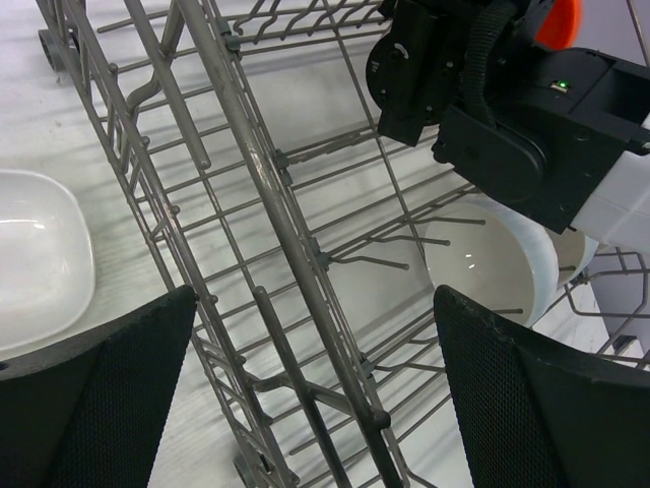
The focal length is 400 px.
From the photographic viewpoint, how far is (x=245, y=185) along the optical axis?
0.34 meters

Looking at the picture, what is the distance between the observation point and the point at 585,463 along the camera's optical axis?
0.220 feet

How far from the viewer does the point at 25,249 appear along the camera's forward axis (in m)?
0.26

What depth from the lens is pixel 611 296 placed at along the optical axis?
1.911ft

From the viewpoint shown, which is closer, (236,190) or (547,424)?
(547,424)

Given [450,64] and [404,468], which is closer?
[450,64]

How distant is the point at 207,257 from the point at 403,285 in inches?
7.79

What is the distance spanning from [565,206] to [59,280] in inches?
12.02

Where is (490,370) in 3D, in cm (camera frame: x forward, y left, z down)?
(10.0, -4.0, 3.1)

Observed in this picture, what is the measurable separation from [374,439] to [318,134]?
31.7 cm

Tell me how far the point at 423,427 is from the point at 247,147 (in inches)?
15.34

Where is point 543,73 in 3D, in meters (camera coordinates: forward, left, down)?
(0.191, -0.103, -0.084)

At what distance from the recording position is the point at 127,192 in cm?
22.9

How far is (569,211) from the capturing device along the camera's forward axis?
0.614 feet

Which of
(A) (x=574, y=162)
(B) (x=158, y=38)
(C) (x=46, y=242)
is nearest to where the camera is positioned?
(A) (x=574, y=162)

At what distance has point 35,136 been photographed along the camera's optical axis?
10.74 inches

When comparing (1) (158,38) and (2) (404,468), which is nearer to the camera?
(1) (158,38)

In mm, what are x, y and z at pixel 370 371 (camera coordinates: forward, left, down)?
(364, -35, 114)

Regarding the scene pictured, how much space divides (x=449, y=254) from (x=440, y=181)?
0.12m

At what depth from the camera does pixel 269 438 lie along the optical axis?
173 mm

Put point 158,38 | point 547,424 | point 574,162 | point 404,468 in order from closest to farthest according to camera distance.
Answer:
point 547,424 < point 574,162 < point 158,38 < point 404,468

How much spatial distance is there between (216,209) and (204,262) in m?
0.04

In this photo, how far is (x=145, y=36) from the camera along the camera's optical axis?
11.8 centimetres
